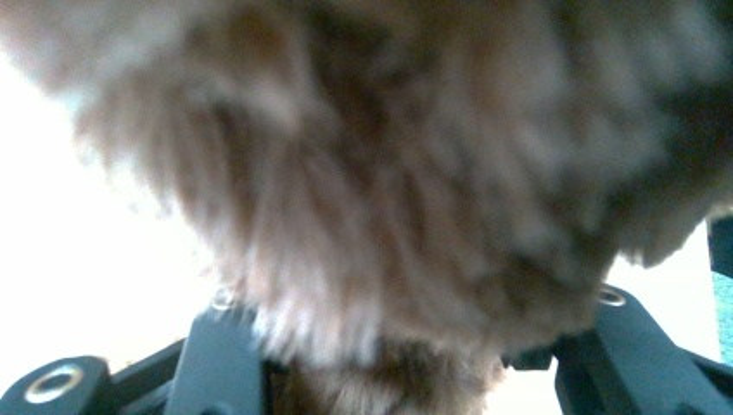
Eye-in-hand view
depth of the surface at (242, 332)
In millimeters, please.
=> Approximately 63 mm.
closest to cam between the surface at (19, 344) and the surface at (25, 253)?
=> The surface at (19, 344).
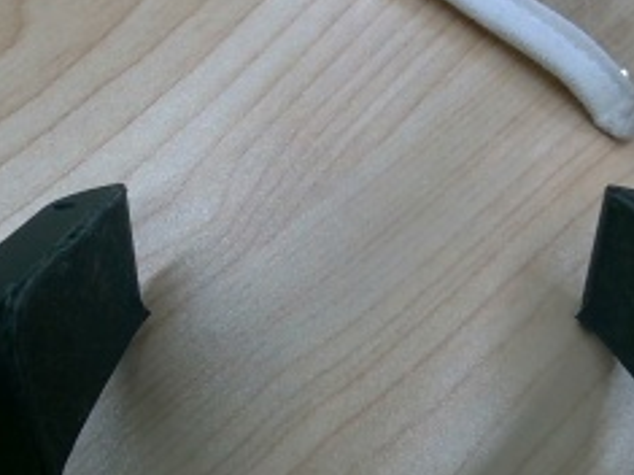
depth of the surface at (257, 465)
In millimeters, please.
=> Approximately 99 mm.
